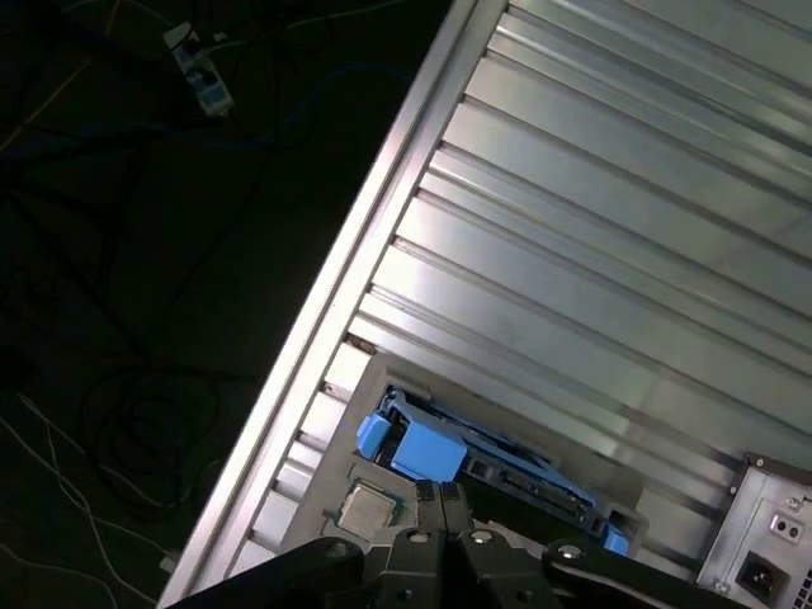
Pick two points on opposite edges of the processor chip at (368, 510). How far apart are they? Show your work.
Actual span ≈ 3.5 cm
Opposite edges: (356, 535), (379, 489)
Span in the image = sqrt((379 - 356)^2 + (535 - 489)^2) = 51 px
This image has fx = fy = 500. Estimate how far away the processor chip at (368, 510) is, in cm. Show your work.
Depth = focal length * actual span / span in the image = 500 * 3.5 / 51 = 34.3 cm
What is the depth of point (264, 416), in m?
0.36
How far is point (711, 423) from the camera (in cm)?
36.3
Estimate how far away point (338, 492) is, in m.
0.35
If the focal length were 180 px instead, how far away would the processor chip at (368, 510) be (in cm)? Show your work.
Depth = focal length * actual span / span in the image = 180 * 3.5 / 51 = 12.4 cm
